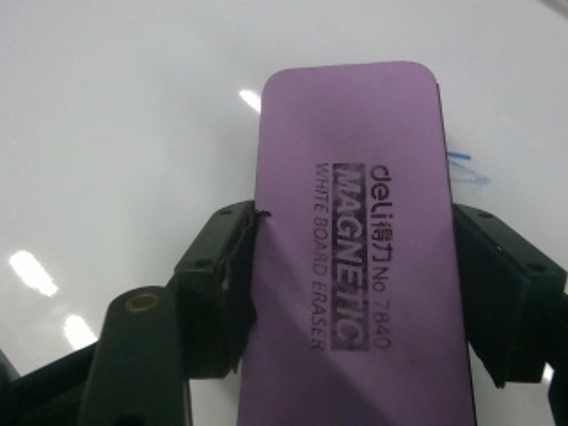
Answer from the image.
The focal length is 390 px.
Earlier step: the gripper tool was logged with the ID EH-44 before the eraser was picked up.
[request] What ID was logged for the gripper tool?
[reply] The gripper tool was logged with the ID EH-44.
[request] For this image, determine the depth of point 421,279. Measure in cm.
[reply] roughly 7.8 centimetres
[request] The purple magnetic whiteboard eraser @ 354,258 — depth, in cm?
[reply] roughly 8.2 centimetres
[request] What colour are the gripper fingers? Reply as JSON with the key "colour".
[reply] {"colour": "black"}
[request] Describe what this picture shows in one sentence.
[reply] A black gripper holds a purple Deli magnetic whiteboard eraser over a shiny white surface with a few blue marks on it.
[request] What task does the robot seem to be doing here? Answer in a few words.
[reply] Wiping a whiteboard
